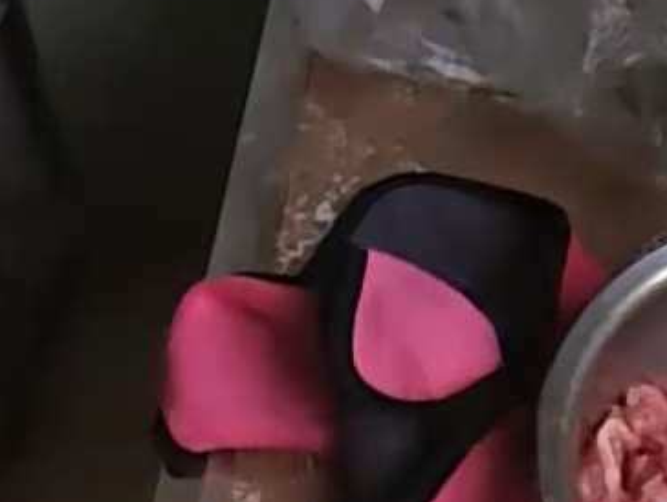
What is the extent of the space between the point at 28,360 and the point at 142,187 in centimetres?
31.6

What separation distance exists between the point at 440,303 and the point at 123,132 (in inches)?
35.79

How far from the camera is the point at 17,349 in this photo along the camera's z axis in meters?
1.509

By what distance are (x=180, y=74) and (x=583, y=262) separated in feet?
2.625

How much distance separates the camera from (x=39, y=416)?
1.547 metres

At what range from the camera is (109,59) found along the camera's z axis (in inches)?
47.99

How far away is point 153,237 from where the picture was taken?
4.681ft

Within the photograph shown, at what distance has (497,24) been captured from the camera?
1.980ft

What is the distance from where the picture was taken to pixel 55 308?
1.479 meters

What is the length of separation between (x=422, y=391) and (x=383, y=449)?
0.030 metres

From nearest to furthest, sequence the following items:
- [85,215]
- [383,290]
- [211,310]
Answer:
[383,290], [211,310], [85,215]

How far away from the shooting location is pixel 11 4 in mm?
1183

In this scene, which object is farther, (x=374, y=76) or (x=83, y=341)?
(x=83, y=341)

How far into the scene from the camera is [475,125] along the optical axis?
23.84 inches

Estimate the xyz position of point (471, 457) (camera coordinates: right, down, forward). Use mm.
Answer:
(49, 73, 418)

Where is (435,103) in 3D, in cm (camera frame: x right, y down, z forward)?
(5.4, -7.9, 61.9)

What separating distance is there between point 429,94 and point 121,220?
85.0 centimetres

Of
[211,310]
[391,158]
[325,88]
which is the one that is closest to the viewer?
[211,310]

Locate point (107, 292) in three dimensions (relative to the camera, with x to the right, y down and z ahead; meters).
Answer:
(-0.290, 0.053, 1.473)

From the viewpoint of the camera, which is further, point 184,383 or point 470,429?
point 184,383

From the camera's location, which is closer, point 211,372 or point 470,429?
point 470,429

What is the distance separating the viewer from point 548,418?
39.6 cm

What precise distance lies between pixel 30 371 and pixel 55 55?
493mm
